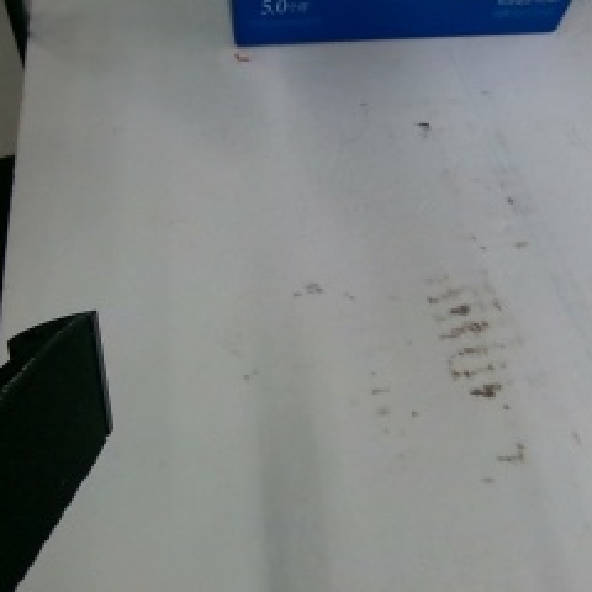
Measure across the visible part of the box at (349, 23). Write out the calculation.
True span ≈ 24.2 cm
Endpoints: (235, 23), (558, 23)
Span in pixels = 558 - 235 = 323 px
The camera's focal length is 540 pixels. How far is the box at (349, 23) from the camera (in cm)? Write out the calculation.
Distance from the camera = focal length × true span / span in pixels = 540 × 24.2 / 323 = 40.5 cm
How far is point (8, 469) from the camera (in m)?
0.069
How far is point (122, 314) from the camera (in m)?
0.279
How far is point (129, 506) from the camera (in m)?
0.236
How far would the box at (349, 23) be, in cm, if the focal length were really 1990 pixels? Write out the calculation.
Distance from the camera = focal length × true span / span in pixels = 1990 × 24.2 / 323 = 149.1 cm
